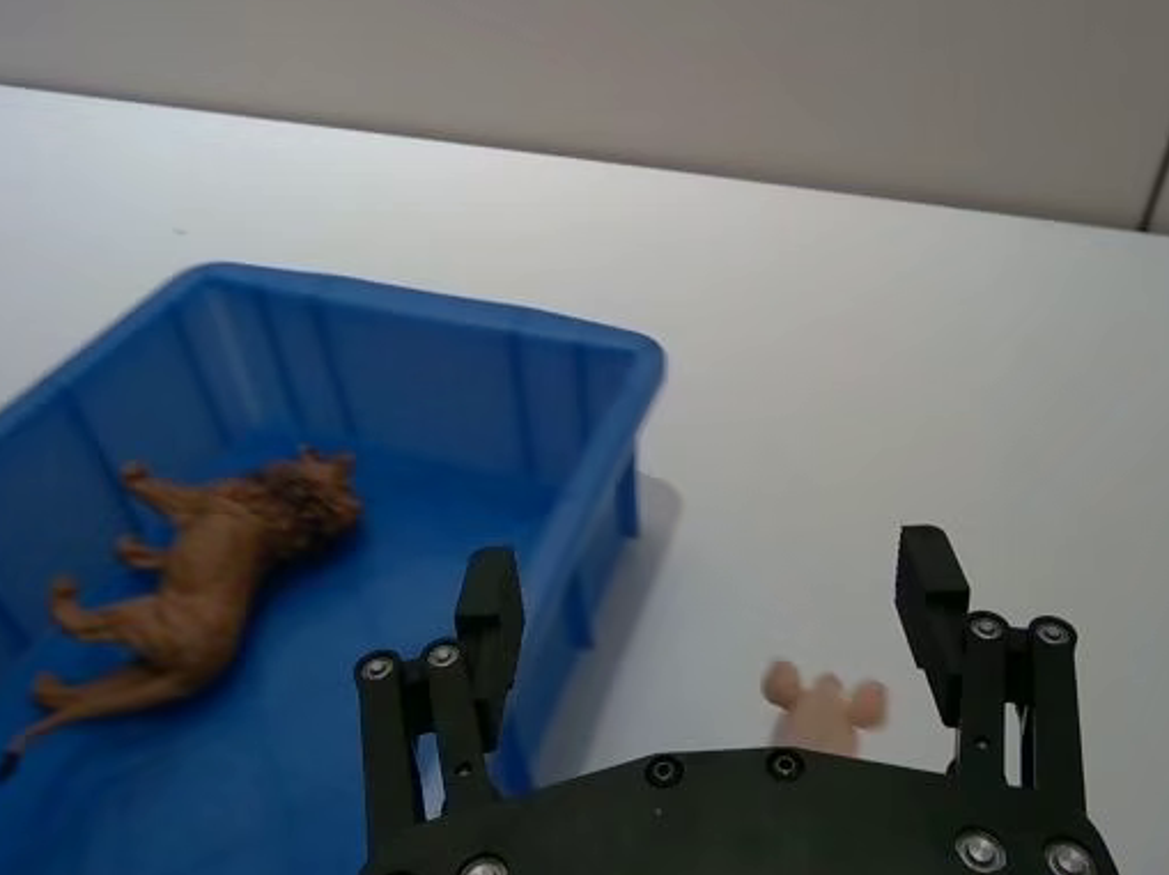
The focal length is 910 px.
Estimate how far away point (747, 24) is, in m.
0.484
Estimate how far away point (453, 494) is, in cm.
32.7
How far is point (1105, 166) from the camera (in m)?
0.478
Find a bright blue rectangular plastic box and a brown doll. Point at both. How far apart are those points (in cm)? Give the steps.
Bright blue rectangular plastic box: pixel (490, 416), depth ≈ 32.0 cm
Brown doll: pixel (821, 719), depth ≈ 21.9 cm
Gap across the image ≈ 12.0 cm
Depth gap = 32.0 − 21.9 = 10.1 cm
Total distance = √(gap across the image² + depth gap²) = √(12.0² + 10.1²) = 15.7 cm
